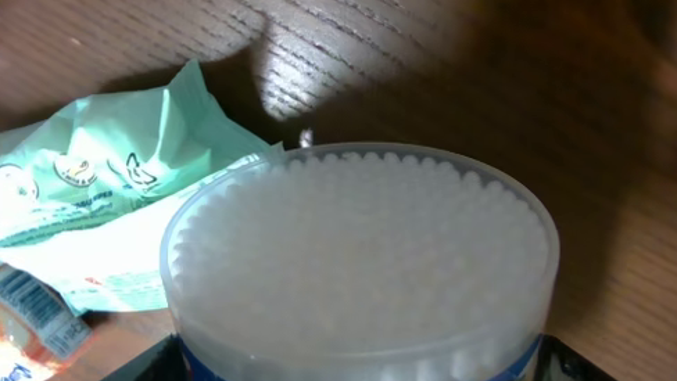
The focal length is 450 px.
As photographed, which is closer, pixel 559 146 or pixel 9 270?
pixel 559 146

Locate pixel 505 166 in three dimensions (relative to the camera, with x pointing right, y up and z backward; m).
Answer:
(0.044, 0.006, -0.116)

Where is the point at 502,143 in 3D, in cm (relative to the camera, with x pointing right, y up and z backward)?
(4.2, 1.2, -11.4)

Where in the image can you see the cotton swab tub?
[361, 261]

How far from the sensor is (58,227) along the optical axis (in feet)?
0.47

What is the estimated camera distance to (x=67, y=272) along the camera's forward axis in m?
0.15

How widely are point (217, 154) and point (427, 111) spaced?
56mm

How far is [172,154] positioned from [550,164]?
97 mm

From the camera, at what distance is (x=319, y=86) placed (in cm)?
12.1

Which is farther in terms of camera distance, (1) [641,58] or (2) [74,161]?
(2) [74,161]

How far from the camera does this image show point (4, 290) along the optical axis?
18.6 cm

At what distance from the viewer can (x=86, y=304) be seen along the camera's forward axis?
0.17 meters

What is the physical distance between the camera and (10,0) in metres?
0.14

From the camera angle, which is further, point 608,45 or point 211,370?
point 608,45

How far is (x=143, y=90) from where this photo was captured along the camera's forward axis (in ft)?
0.42

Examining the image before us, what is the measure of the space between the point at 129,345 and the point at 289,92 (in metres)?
0.16

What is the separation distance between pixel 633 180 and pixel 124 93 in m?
0.14

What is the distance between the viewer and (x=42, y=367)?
0.19 meters
